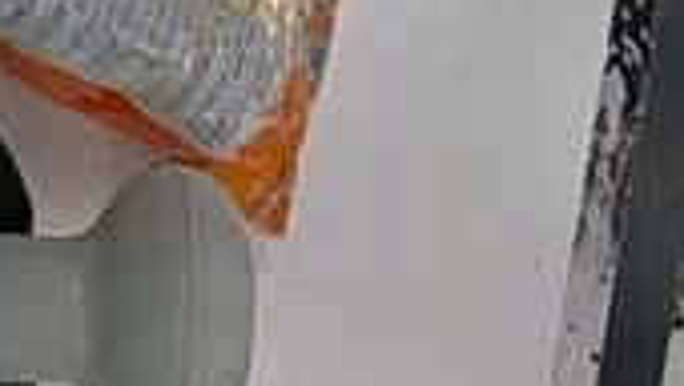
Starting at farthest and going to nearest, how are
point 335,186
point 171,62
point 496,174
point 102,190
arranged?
point 496,174, point 335,186, point 102,190, point 171,62

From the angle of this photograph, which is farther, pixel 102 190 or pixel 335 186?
pixel 335 186

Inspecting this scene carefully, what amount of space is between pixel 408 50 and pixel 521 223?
0.411 feet

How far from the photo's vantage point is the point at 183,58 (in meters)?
0.267

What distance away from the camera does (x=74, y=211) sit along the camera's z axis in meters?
0.307

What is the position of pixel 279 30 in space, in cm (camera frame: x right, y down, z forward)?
(-2.1, -5.3, 29.8)

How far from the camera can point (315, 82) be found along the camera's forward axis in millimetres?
324

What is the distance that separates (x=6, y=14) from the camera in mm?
232

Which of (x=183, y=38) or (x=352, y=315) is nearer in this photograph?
(x=183, y=38)

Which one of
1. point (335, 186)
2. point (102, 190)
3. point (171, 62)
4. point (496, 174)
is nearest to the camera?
point (171, 62)

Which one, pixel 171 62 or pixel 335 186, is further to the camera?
pixel 335 186

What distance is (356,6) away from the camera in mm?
405

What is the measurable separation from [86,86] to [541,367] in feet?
1.113

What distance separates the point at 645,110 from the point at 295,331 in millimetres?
1903

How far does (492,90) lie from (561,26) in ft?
0.236

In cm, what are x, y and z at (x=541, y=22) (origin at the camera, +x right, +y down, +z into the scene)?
(10.9, -9.2, 50.1)

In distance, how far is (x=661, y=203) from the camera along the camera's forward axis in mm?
2191

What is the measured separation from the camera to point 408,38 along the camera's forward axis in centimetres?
42.9

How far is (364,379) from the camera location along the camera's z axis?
0.410 meters

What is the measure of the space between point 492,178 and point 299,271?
0.466 ft

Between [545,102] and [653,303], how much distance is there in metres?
1.828

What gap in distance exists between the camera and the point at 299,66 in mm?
312

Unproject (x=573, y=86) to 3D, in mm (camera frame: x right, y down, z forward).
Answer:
(133, -60, 523)
